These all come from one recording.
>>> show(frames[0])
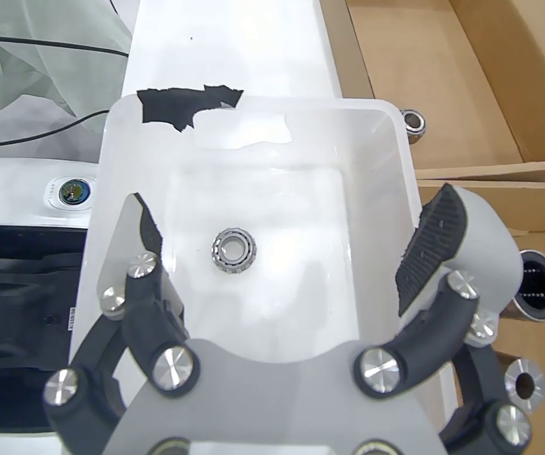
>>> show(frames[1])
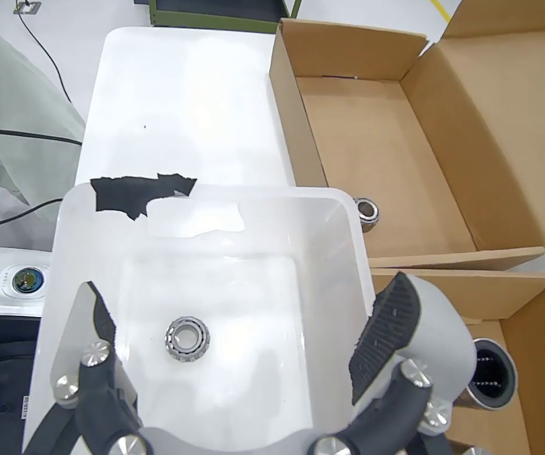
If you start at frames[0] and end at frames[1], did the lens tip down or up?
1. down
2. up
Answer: 2
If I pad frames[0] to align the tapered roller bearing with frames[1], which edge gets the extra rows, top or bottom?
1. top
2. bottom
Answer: 1
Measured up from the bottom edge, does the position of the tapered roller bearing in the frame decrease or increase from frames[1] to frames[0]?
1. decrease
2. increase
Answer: 2
